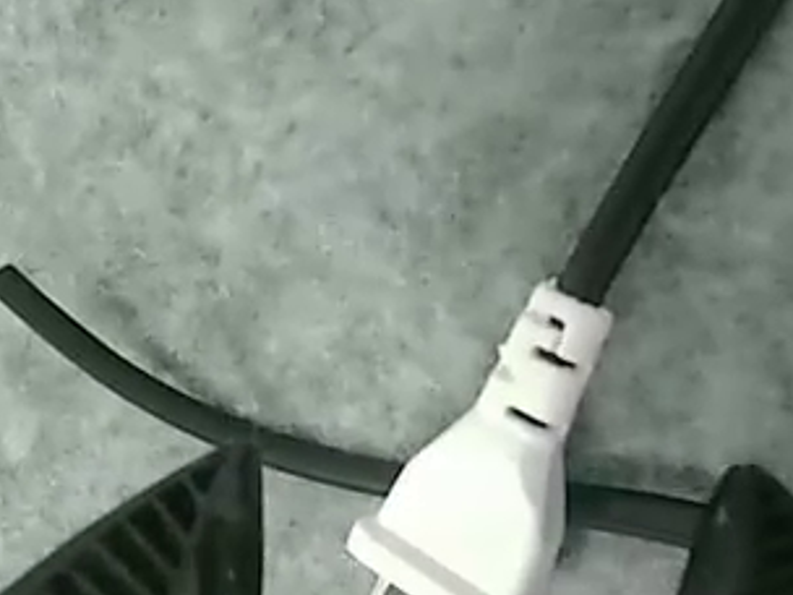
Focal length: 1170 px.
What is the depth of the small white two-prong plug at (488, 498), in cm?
13.3
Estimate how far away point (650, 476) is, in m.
0.135
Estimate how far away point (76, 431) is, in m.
0.179
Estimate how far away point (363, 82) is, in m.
0.148
